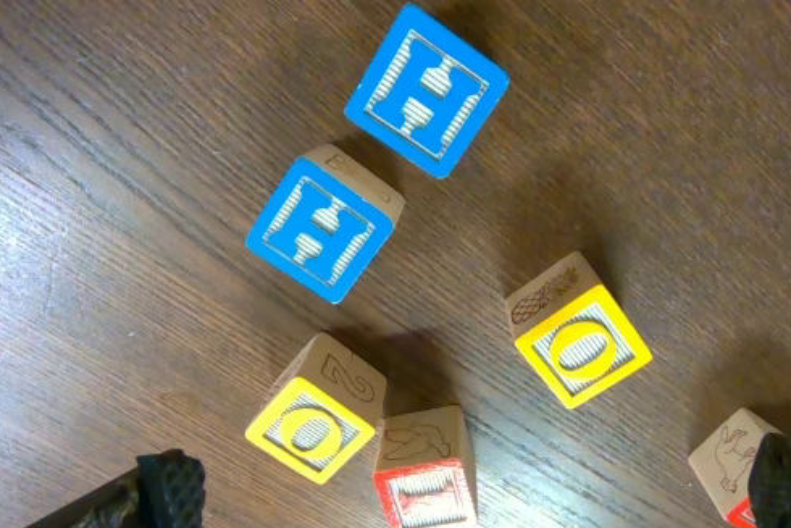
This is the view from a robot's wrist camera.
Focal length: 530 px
**Question:** Side offset from my fingertips to the blue-edged cube seen at (328, 217) in centimetres? A rough figure will do.
**Answer:** 3 centimeters left

**Question:** Along the gripper's pointing direction, how far is the fingertip plane from the block seen at (433, 86) in centimetres? A rough figure will do.
**Answer:** 6 centimeters

**Question:** Say the move that gets the fingers lined up with the block seen at (433, 86). In centimetres, please. A rough figure will do.
**Answer:** 1 centimeter left, 6 centimeters up

**Question:** How far is the blue-edged cube seen at (328, 217) displaced vertically from the end effector's aim, in the end effector frame in centimetres? A rough figure will do.
**Answer:** 3 centimeters up

**Question:** Robot, how far forward along the gripper's pointing direction is the blue-edged cube seen at (328, 217) from your fingertips in centimetres? A rough figure will do.
**Answer:** 6 centimeters

